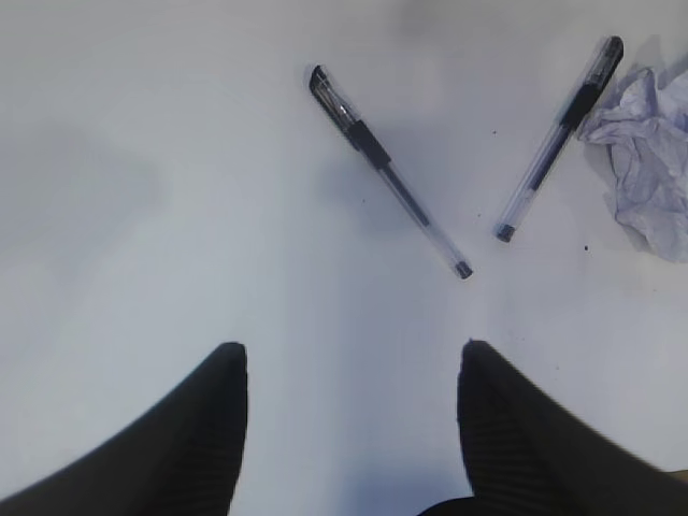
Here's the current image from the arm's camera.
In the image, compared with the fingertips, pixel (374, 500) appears lower.
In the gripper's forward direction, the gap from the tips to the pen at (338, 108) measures 21.5 cm.
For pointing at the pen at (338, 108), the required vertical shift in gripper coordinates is up.
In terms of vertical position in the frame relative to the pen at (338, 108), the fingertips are further down.
